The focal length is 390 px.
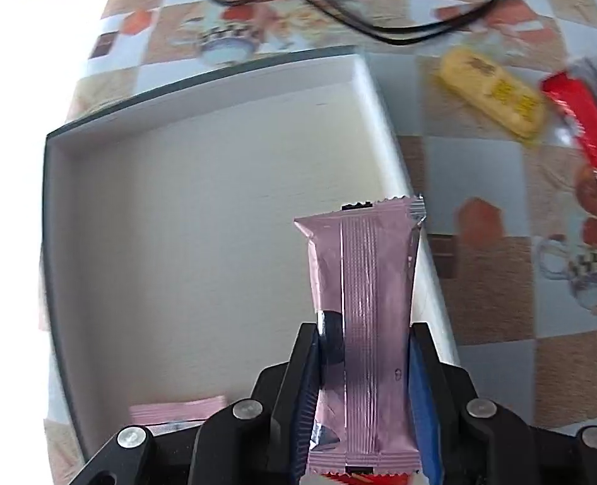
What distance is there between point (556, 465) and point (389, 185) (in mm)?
183

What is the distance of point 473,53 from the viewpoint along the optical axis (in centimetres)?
23.0

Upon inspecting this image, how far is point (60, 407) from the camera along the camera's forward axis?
0.753ft

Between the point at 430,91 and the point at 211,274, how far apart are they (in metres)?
0.19

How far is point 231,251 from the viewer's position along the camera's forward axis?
0.744 ft

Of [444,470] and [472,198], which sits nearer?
[444,470]

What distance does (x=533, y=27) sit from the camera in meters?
0.24

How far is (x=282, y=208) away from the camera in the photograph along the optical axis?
0.750ft

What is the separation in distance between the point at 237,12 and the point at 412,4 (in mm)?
138

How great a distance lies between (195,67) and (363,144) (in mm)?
138

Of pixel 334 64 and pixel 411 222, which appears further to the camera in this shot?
pixel 334 64

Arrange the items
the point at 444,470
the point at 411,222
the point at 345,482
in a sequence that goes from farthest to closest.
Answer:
the point at 345,482, the point at 411,222, the point at 444,470

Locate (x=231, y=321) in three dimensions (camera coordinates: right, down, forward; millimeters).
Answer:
(-39, 45, 220)

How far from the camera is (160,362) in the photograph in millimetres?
219

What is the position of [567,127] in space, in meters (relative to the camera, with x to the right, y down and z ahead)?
(0.195, -0.087, 0.226)

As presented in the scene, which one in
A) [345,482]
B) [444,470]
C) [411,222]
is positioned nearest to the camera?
[444,470]

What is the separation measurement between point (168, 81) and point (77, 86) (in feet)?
0.30

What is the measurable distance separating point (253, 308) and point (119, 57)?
22.9cm

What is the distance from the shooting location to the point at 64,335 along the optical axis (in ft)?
0.74

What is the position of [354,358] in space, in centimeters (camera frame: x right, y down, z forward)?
(1.5, 3.3, 10.6)

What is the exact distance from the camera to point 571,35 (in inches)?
9.44

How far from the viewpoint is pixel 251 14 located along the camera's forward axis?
10.38 inches

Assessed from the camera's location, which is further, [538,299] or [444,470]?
[538,299]
